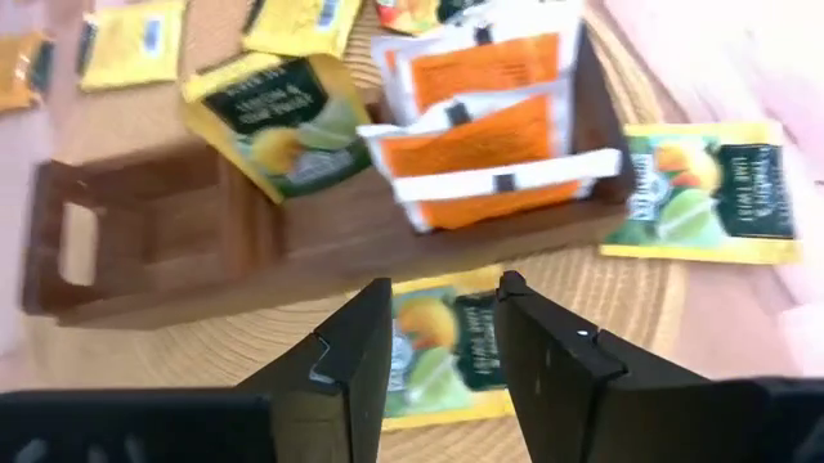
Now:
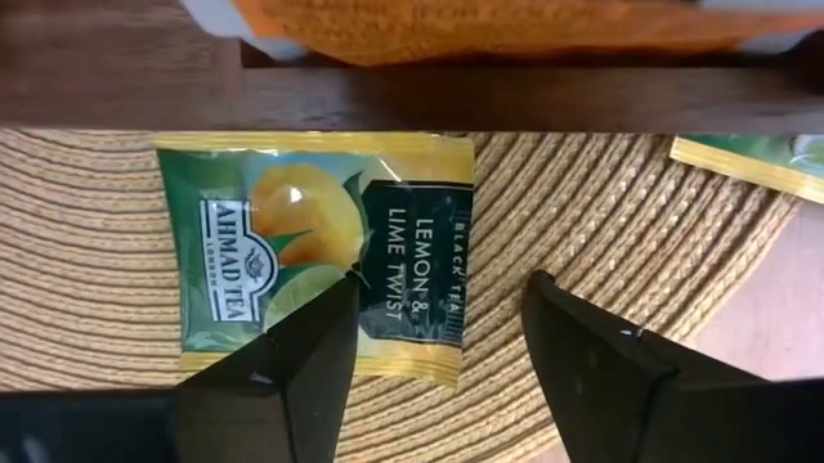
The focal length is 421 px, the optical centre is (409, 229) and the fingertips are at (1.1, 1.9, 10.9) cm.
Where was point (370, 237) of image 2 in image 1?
[461, 327]
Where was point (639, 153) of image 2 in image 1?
[587, 256]
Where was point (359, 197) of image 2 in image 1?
[452, 306]
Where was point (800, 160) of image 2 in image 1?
[666, 241]
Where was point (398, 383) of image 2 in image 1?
[497, 424]
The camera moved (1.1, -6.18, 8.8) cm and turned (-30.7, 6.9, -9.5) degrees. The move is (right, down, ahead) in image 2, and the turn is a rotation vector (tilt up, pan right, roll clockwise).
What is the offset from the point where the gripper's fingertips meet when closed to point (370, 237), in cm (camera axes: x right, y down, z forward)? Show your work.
In image 1: (461, 327)
Lens distortion: small
Corrected for the turn = (461, 327) rotated by (30.7, -6.9, 9.5) degrees = (412, 100)
Parallax in y = 100 - 237 = -137 px
Pixels from centre = 100 - 229 = -129 px
Depth = (focal length * move down - pixels from centre * move ahead) / parallax = (421 * (-6.18) - (-129) * 8.8) / (-137) = (-2601.78 - (-1135.2)) / (-137) = -1466.58 / (-137) = 10.7 cm
Right of the camera = (x - centre x) * depth / focal length = (370 - 409) * 10.7 / 421 = -1.0 cm
Down from the camera = (y - centre y) * depth / focal length = (237 - 229) * 10.7 / 421 = 0.2 cm
From the fingertips = (right, down, depth) - fingertips = (-1.0, 0.2, 10.7) - (1.1, 1.9, 10.9) = (-2.1, -1.7, -0.2) cm
Between the fingers? maybe
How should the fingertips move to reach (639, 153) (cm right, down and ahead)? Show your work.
In image 1: (587, 256)
Lens distortion: small
Corrected for the turn = (587, 256) rotated by (30.7, -6.9, 9.5) degrees = (556, 48)
Parallax in y = 48 - 153 = -105 px
Pixels from centre = 48 - 229 = -181 px
Depth = (focal length * move down - pixels from centre * move ahead) / parallax = (421 * (-6.18) - (-181) * 8.8) / (-105) = (-2601.78 - (-1592.8)) / (-105) = -1008.98 / (-105) = 9.6 cm
Right of the camera = (x - centre x) * depth / focal length = (639 - 409) * 9.6 / 421 = 5.2 cm
Down from the camera = (y - centre y) * depth / focal length = (153 - 229) * 9.6 / 421 = -1.7 cm
From the fingertips = (right, down, depth) - fingertips = (5.2, -1.7, 9.6) - (1.1, 1.9, 10.9) = (4.1, -3.6, -1.3) cm
Between the fingers? no
